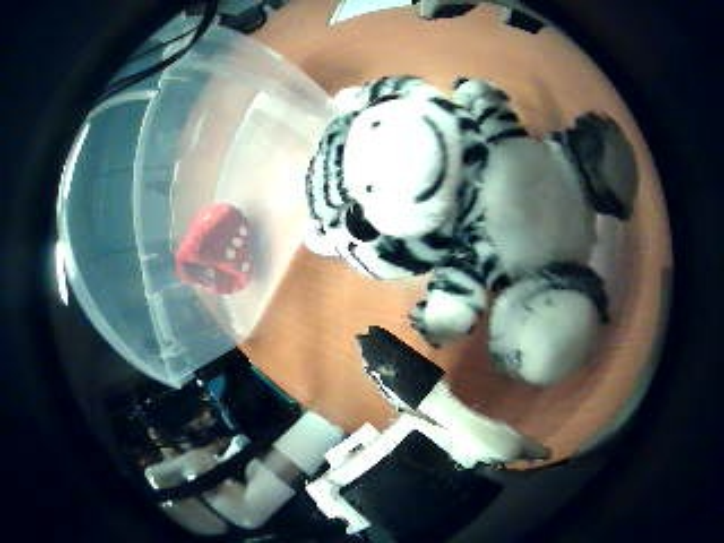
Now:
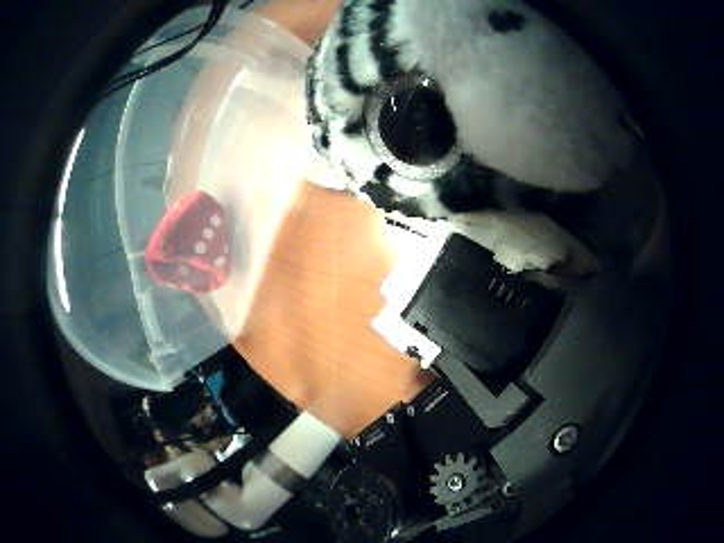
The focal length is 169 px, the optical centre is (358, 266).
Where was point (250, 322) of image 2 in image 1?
[263, 323]
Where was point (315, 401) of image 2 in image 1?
[320, 401]
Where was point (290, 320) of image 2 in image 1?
[304, 321]
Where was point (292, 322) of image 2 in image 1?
[306, 323]
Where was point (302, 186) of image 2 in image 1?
hidden
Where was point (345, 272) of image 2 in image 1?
[355, 279]
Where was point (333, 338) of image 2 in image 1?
[343, 335]
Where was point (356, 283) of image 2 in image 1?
[364, 288]
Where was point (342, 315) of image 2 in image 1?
[352, 315]
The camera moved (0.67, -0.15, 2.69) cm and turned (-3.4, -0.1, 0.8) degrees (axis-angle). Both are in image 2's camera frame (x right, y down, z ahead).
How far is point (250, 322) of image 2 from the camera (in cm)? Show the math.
Same point in image 1: (263, 323)
Lens distortion: too large to triangulate
Depth by eye ~ 21.6 cm
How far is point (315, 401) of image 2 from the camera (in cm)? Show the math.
Same point in image 1: (320, 401)
Lens distortion: too large to triangulate
Depth by eye ~ 18.6 cm
